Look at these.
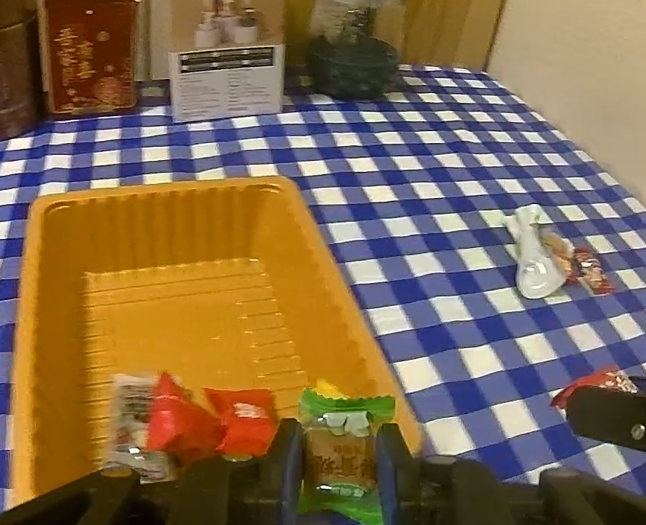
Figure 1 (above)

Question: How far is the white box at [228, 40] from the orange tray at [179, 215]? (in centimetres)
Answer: 26.1

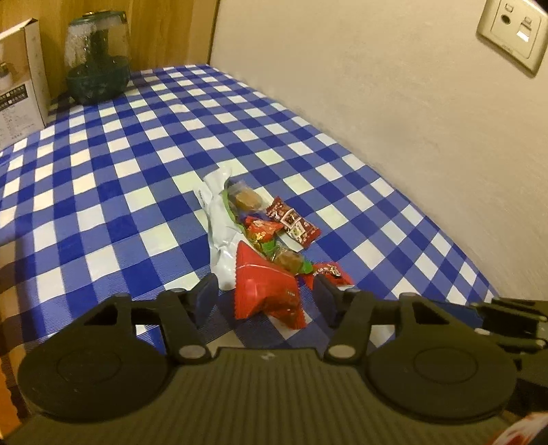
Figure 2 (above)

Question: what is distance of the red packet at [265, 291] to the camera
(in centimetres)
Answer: 15.1

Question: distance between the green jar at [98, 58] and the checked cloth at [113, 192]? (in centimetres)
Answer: 26.2

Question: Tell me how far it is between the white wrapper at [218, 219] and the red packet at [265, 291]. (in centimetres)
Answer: 7.9

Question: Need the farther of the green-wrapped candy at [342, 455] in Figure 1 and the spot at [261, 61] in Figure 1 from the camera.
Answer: spot at [261, 61] in Figure 1

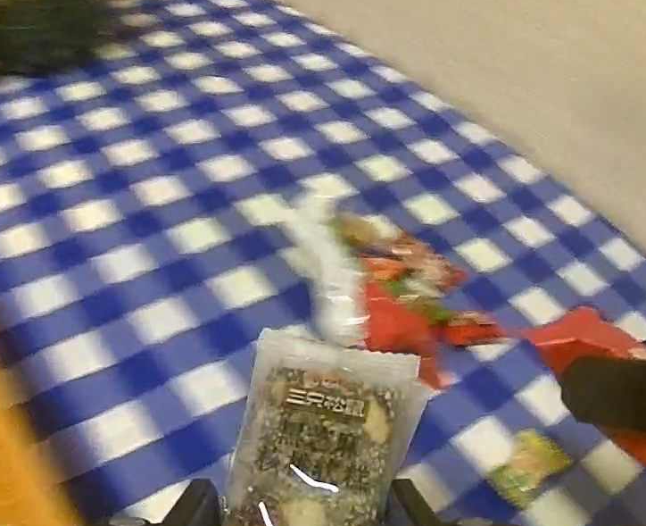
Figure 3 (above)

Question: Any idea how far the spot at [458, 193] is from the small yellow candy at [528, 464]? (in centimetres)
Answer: 23.1

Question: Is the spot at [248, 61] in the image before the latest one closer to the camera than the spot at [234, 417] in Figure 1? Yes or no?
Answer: no

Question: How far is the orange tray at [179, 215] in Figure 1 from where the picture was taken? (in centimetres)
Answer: 43.5

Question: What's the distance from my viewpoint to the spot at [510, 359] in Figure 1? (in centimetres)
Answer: 40.8

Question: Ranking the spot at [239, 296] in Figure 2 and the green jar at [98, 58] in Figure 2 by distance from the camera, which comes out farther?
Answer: green jar at [98, 58] in Figure 2

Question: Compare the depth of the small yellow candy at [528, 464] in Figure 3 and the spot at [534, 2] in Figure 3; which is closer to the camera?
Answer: small yellow candy at [528, 464] in Figure 3

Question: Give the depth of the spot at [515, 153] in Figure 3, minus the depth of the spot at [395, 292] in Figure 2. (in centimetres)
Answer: 34.5

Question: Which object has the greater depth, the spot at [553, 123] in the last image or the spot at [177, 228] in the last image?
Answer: spot at [553, 123] in the last image

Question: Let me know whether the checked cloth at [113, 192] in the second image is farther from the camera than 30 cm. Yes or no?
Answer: no

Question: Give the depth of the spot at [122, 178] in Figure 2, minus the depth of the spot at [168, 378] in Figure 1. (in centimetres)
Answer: -6.3

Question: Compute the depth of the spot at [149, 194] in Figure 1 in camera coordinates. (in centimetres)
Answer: 41.9

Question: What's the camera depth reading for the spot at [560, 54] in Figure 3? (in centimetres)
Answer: 49.2

